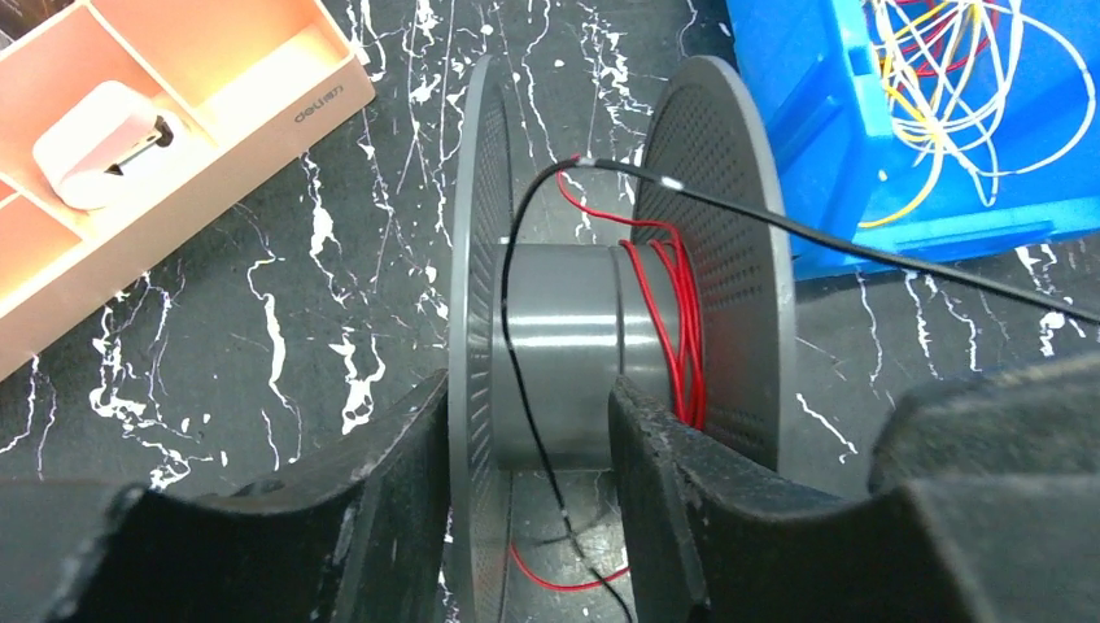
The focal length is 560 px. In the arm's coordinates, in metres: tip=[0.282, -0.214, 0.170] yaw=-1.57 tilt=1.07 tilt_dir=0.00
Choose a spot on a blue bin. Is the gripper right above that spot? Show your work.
Blue bin: pixel (807, 61)
Where the gripper would land: (531, 385)
Error right in the picture ≈ 0.119 m
Error up in the picture ≈ 0.145 m
Picture right, in the arm's axes = (cos(yaw), sin(yaw)) = (cos(-1.57), sin(-1.57)) = (0.001, -1.000)
Picture up, in the arm's axes = (-sin(yaw), cos(yaw)) = (1.000, 0.001)
Move = error right × picture right + error up × picture up = 0.119 × (0.001, -1.000) + 0.145 × (1.000, 0.001) = (0.145, -0.119) m
Target = tip + move = (0.282, -0.214) + (0.145, -0.119) = (0.427, -0.333) m
Length of the move = √(0.145² + (-0.119)²) = 0.188 m
Lined up (within 0.02 m)? 0.188 ≥ 0.02, so no
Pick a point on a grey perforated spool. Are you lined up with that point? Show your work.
Grey perforated spool: pixel (708, 149)
Where the gripper would land: (531, 385)
Error right in the picture ≈ 0.049 m
Error up in the picture ≈ 0.065 m
Picture right, in the arm's axes = (cos(yaw), sin(yaw)) = (cos(-1.57), sin(-1.57)) = (0.001, -1.000)
Picture up, in the arm's axes = (-sin(yaw), cos(yaw)) = (1.000, 0.001)
Move = error right × picture right + error up × picture up = 0.049 × (0.001, -1.000) + 0.065 × (1.000, 0.001) = (0.065, -0.049) m
Target = tip + move = (0.282, -0.214) + (0.065, -0.049) = (0.347, -0.263) m
Length of the move = √(0.065² + (-0.049)²) = 0.081 m
Lined up (within 0.02 m)? 0.081 ≥ 0.02, so no
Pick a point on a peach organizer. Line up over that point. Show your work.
Peach organizer: pixel (245, 65)
Where the gripper would land: (531, 385)
Error right in the picture ≈ -0.168 m
Error up in the picture ≈ 0.194 m
Picture right, in the arm's axes = (cos(yaw), sin(yaw)) = (cos(-1.57), sin(-1.57)) = (0.001, -1.000)
Picture up, in the arm's axes = (-sin(yaw), cos(yaw)) = (1.000, 0.001)
Move = error right × picture right + error up × picture up = -0.168 × (0.001, -1.000) + 0.194 × (1.000, 0.001) = (0.194, 0.168) m
Target = tip + move = (0.282, -0.214) + (0.194, 0.168) = (0.476, -0.046) m
Length of the move = √(0.194² + 0.168²) = 0.257 m
Already lined up (within 0.02 m)? 0.257 ≥ 0.02, so no
